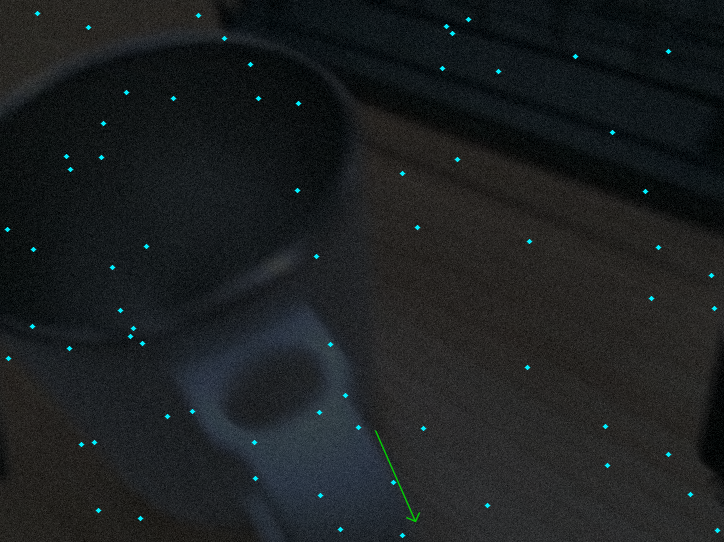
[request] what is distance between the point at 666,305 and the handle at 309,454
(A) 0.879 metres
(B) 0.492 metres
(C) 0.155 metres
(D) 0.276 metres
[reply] (C)
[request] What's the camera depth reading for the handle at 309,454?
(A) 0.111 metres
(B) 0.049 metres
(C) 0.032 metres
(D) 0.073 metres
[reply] (A)
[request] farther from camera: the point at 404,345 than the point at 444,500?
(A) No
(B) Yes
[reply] (B)
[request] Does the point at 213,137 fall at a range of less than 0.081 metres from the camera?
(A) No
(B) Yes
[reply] (A)
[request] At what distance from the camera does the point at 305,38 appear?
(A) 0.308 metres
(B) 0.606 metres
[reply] (A)
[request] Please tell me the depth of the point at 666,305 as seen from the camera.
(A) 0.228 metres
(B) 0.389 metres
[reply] (A)
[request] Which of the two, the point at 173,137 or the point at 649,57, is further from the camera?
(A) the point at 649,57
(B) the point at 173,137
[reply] (A)
